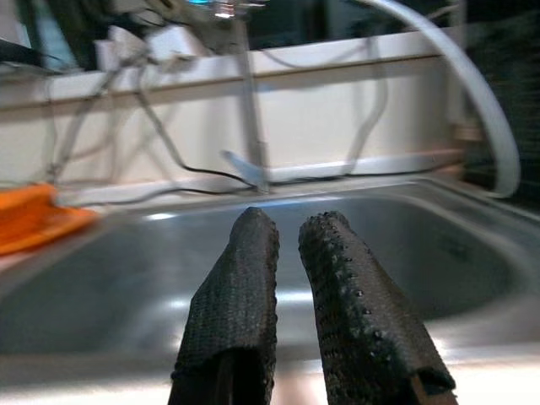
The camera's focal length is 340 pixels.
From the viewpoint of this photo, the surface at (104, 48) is 615 mm away.
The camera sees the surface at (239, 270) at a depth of 68 mm.
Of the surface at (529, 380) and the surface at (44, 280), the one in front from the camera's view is the surface at (529, 380).
